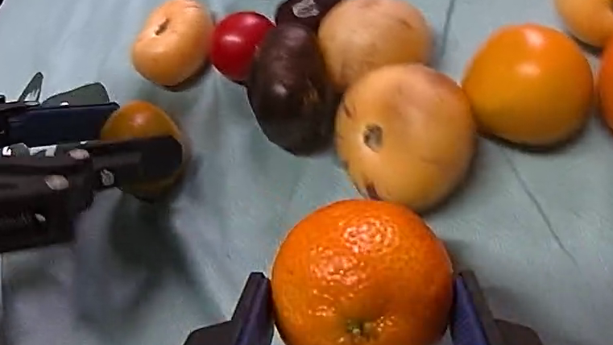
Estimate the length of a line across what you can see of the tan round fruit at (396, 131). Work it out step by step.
Physical size ≈ 4.4 cm
Edge pixels: (337, 115), (473, 153)
Size in pixels = √((473 - 337)² + (153 - 115)²) = 141 px
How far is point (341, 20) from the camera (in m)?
0.171
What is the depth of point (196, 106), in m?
0.224
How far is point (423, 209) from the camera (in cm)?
14.9
